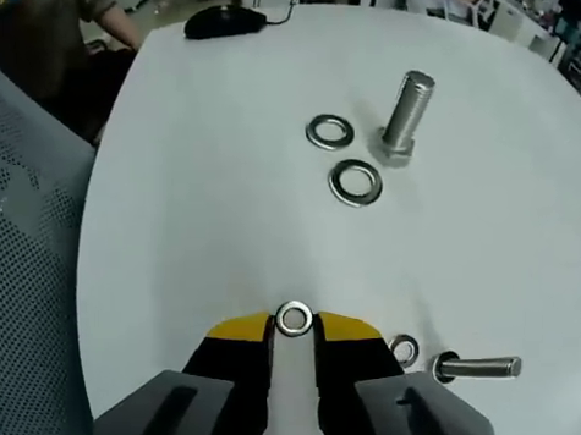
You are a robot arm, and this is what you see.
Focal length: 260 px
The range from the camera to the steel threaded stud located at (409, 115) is 0.14 m.
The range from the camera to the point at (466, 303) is 0.13 m.
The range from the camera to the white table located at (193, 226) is 0.15 m.
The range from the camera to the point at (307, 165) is 0.17 m.
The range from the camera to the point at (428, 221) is 0.15 m.
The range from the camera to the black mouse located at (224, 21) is 0.25 m.
